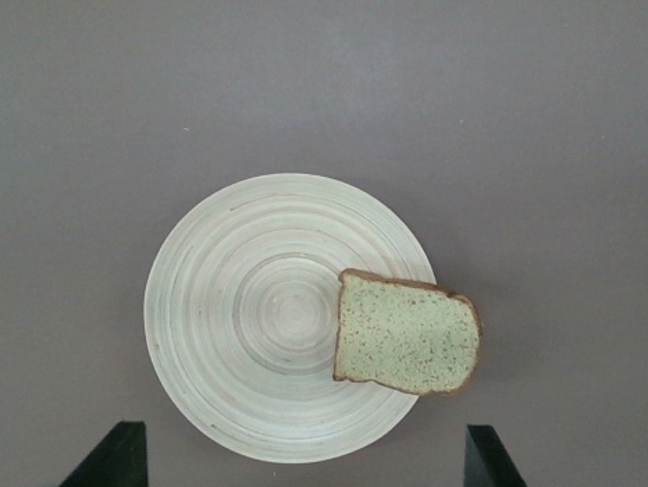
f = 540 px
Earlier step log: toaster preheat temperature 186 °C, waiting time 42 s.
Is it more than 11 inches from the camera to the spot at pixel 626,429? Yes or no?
yes
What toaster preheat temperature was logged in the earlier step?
The logged toaster preheat temperature was 186 °C.
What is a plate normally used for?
Holding or serving food.
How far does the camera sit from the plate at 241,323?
From where the picture was taken, the plate at 241,323 is about 22.6 inches away.
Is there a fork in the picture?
No, there is no fork in view.
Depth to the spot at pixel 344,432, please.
The camera depth at the spot at pixel 344,432 is 22.3 inches.
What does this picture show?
A slice of bread with a brown crust rests partly over the right edge of a round, pale plate on a plain grey-brown surface, with two dark gripper fingers at the bottom of the view.
